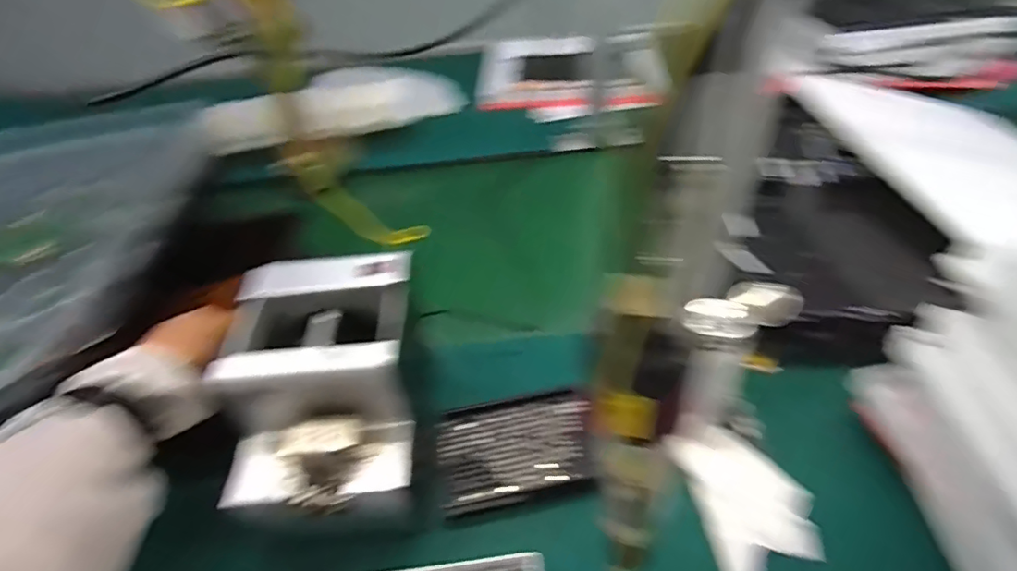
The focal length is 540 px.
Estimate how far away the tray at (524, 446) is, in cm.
46.9
